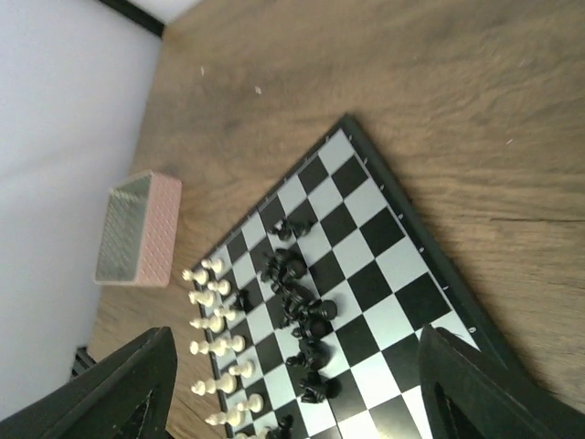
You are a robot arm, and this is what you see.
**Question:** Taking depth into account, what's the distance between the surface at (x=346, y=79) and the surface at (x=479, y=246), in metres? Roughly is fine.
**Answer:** 0.22 metres

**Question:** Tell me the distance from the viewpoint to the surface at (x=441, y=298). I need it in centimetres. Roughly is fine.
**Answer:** 25 centimetres

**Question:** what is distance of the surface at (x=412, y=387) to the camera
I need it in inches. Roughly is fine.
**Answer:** 10 inches

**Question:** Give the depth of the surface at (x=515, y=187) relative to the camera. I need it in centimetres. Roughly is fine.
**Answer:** 24 centimetres

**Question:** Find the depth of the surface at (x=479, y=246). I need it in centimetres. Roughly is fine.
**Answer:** 25 centimetres

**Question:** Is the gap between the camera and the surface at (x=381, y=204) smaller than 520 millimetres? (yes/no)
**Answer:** Yes

